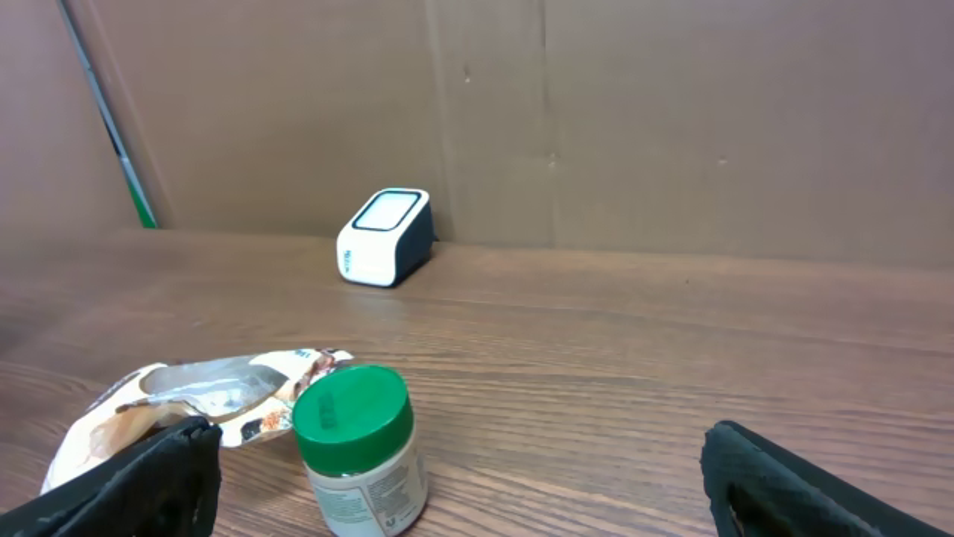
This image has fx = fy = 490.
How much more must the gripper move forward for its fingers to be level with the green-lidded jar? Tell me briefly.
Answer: Roughly 13.4 centimetres ahead of the tips.
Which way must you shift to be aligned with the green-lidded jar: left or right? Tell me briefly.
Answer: Left.
